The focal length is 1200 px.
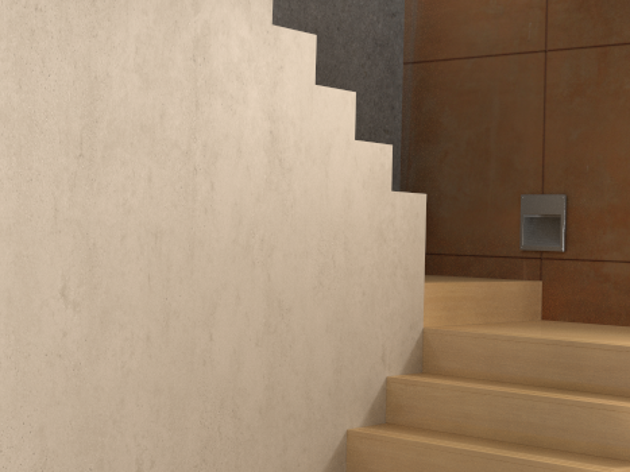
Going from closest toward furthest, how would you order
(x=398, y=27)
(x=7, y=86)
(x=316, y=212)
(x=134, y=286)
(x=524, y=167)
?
(x=7, y=86) → (x=134, y=286) → (x=316, y=212) → (x=524, y=167) → (x=398, y=27)

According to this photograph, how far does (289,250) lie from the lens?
422 centimetres

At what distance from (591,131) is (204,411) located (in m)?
2.54

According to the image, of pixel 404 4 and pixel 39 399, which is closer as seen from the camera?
pixel 39 399

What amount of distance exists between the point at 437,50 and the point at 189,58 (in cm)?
251

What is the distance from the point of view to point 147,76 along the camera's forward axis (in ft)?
12.0

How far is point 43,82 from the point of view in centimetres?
333

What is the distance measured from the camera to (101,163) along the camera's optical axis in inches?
138

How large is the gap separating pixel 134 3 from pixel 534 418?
2.02 m

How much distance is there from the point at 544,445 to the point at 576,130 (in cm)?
183

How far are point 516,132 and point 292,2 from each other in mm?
1247

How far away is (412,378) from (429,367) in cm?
22

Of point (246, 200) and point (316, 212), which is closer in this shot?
point (246, 200)

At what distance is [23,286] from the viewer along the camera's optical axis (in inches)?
130

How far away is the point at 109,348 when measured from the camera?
3555 mm

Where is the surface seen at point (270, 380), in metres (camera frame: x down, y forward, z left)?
(0.50, 4.15, 0.16)

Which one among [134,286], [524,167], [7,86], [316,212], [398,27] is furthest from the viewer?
[398,27]

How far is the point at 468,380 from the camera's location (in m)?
4.67

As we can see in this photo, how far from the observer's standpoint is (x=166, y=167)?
3.72m

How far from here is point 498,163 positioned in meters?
5.84

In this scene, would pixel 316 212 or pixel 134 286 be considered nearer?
pixel 134 286

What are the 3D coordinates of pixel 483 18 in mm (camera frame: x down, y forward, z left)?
(-1064, 5904, -818)

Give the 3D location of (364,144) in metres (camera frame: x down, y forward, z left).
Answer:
(-0.35, 4.56, -0.19)
